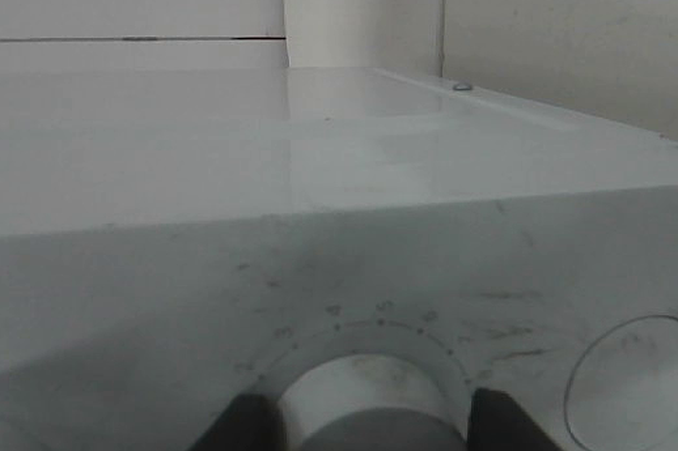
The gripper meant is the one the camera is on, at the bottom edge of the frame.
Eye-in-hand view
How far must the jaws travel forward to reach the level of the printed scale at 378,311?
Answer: 0.011 meters
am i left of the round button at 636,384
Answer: Yes
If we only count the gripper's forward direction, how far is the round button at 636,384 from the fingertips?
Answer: 0.024 meters
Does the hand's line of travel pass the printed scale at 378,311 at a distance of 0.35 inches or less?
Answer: No
